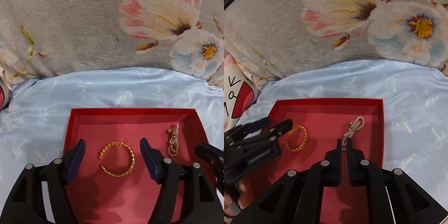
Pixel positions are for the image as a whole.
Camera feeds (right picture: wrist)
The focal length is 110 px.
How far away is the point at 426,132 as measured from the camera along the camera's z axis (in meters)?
0.14

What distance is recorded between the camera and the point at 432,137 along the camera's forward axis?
0.13 m

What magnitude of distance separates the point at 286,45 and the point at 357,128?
0.30 meters

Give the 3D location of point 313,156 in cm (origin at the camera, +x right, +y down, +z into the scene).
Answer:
(-4.2, 8.3, 18.3)

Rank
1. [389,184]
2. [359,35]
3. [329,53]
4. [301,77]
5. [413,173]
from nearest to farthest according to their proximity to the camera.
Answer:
1. [389,184]
2. [413,173]
3. [359,35]
4. [329,53]
5. [301,77]

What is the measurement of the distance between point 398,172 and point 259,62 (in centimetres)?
49.2

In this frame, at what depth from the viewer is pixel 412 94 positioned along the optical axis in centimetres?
17.1

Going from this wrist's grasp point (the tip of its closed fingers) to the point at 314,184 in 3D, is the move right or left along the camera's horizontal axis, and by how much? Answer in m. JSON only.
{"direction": "left", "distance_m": 0.025}

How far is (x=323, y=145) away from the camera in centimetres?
19.2

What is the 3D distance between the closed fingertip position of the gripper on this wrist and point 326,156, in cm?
4.2

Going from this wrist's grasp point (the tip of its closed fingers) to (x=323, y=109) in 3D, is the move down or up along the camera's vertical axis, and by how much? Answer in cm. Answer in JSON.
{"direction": "up", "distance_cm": 4.6}

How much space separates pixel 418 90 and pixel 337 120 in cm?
18.5

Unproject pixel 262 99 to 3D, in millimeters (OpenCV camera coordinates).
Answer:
(-272, -49, 324)

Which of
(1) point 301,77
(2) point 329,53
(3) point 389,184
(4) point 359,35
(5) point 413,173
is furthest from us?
(1) point 301,77

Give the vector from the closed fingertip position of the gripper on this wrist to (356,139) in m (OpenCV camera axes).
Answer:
(0.026, 0.008, 0.054)

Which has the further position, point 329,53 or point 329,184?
point 329,53

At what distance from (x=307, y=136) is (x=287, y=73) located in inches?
10.71

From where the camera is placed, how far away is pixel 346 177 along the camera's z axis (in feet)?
0.49

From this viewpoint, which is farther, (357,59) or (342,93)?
(357,59)

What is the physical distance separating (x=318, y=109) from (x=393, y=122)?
0.15m

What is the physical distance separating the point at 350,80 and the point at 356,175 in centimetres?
20.6

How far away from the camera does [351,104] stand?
0.615ft

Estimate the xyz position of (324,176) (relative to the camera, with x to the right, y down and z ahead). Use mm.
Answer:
(-9, 47, 68)

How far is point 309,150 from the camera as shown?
0.634 feet

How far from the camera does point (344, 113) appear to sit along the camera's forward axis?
21.5 centimetres

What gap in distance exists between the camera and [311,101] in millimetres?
207

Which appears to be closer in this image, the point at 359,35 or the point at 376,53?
the point at 359,35
